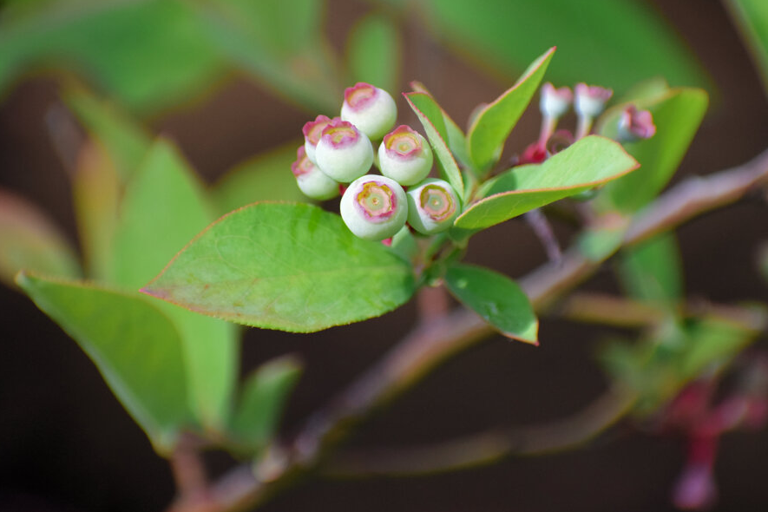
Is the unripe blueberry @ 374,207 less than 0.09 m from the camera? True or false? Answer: False.
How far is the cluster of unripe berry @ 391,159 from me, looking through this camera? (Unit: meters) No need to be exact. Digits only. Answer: 0.14
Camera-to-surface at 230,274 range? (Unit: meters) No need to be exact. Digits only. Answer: 0.14
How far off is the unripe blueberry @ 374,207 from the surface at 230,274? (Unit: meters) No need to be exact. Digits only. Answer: 0.02
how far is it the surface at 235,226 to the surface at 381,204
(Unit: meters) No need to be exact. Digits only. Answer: 0.02
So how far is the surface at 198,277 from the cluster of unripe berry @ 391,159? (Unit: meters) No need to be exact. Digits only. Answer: 0.03
